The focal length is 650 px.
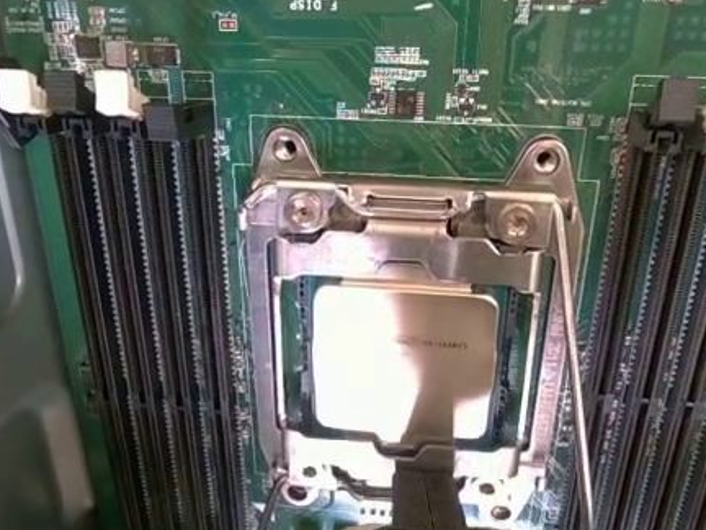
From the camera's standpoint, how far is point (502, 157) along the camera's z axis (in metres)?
0.139

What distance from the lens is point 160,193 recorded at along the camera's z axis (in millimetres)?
150

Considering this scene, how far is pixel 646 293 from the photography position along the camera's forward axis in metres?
0.141

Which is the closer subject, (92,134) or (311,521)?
(92,134)

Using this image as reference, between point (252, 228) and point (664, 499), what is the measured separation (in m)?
0.125

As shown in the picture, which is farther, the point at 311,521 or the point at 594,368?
the point at 311,521

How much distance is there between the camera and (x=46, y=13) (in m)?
0.145

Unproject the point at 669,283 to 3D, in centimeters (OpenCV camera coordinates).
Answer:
(7.0, 0.4, 14.0)

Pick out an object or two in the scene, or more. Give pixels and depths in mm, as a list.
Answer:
- cpu (406, 355): 150 mm
- green motherboard (391, 64): 137 mm

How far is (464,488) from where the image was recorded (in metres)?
0.164

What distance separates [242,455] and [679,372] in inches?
4.53

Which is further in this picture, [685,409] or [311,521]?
[311,521]

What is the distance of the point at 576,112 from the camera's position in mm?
134

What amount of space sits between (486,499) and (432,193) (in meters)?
0.084

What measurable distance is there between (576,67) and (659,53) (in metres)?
0.016

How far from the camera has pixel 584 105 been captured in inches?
5.25

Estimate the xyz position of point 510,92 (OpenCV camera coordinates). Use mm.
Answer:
(33, -35, 135)

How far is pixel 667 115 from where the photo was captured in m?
0.113
